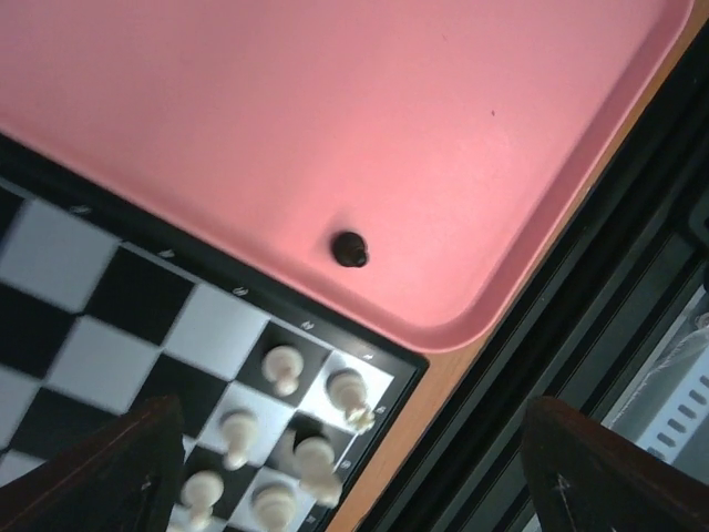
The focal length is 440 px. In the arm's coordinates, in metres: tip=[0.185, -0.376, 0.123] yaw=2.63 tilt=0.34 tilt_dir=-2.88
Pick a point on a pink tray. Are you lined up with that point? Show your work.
Pink tray: at (439, 128)
Going straight down, the gripper lands at: (300, 308)
Offset right in the image ≈ 0.064 m
Offset up in the image ≈ 0.076 m
Image right, in the arm's axes = (cos(yaw), sin(yaw)) = (cos(2.63), sin(2.63)) = (-0.872, 0.490)
Image up, in the arm's axes = (-sin(yaw), cos(yaw)) = (-0.490, -0.872)
Move = offset right × image right + offset up × image up = 0.064 × (-0.872, 0.490) + 0.076 × (-0.490, -0.872) = (-0.093, -0.035) m
Goal = tip + move = (0.185, -0.376) + (-0.093, -0.035) = (0.092, -0.411) m
Length of the move = √((-0.093)² + (-0.035)²) = 0.099 m
Lined up (within 0.02 m)? 0.099 ≥ 0.02, so no
